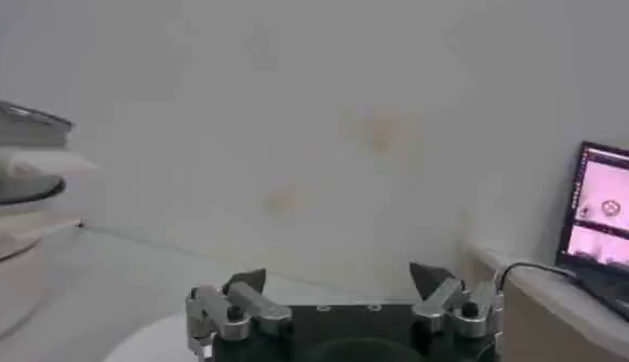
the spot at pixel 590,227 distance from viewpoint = 61.7 cm.
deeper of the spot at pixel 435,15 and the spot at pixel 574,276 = The spot at pixel 435,15.
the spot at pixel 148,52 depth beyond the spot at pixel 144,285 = 11.5 cm.
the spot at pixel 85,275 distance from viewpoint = 51.8 cm.
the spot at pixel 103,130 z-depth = 66.3 cm.
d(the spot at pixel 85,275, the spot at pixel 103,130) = 28.0 cm.
